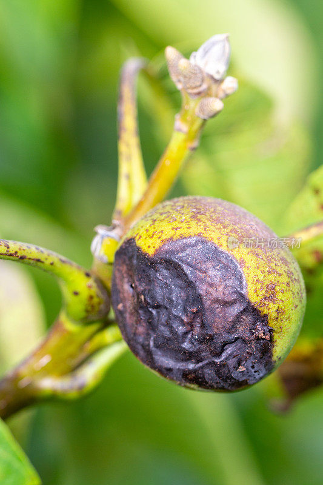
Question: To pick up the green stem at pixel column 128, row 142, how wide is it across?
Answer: Approx. 0.5 centimeters.

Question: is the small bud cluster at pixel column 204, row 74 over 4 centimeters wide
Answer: No.

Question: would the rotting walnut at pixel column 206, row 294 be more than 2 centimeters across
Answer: Yes.

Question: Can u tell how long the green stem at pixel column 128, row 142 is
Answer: Approx. 3.8 centimeters.

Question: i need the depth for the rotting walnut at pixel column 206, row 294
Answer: Approx. 15.5 centimeters.

